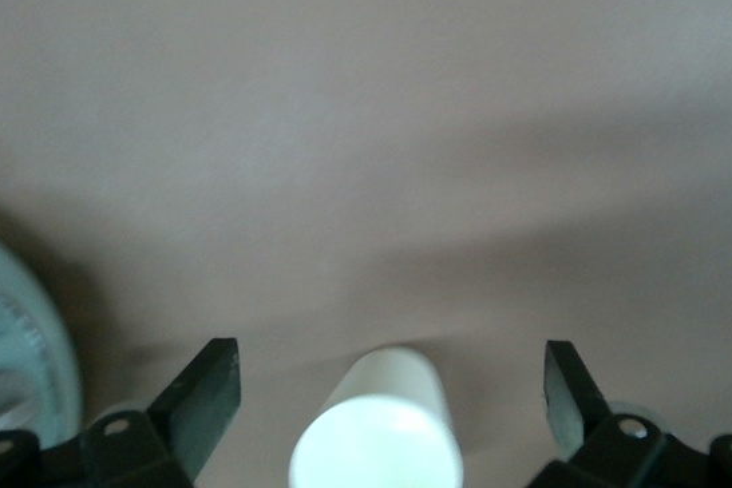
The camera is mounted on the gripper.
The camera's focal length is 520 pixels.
**Question:** in the image, relative to the white cylinder seen at (376, 428), is the pot seen at (26, 342) left or right?
**Answer:** left

**Question:** which way vertically in the image should the gripper go to back away from the white cylinder seen at (376, 428), down or up?
**Answer:** up

**Question:** Would a 0.2 m forward shift leave the gripper's fingertips beyond the pot seen at (26, 342)? Reply YES or NO.
**Answer:** YES

